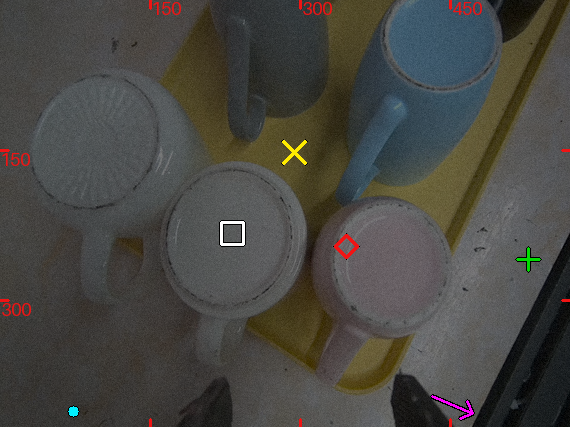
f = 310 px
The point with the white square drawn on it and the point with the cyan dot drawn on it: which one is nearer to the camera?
point with the white square drawn on it
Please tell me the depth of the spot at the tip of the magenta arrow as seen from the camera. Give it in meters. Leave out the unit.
0.205
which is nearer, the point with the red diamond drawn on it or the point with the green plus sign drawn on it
point with the red diamond drawn on it
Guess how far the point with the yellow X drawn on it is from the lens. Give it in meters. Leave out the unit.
0.256
